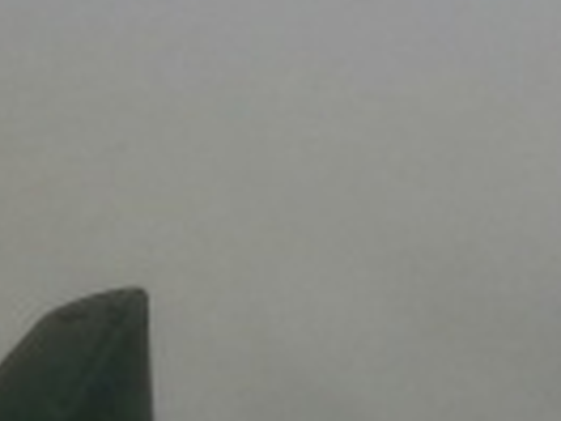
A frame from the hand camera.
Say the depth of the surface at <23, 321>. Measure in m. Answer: 0.182 m.
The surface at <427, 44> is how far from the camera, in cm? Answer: 23.2 cm.
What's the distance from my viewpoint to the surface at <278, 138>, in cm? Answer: 21.3 cm.
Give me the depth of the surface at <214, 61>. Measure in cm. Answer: 23.3 cm.
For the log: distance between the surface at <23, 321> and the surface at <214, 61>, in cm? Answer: 8.5 cm.
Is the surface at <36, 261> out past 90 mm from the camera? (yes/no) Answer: Yes.
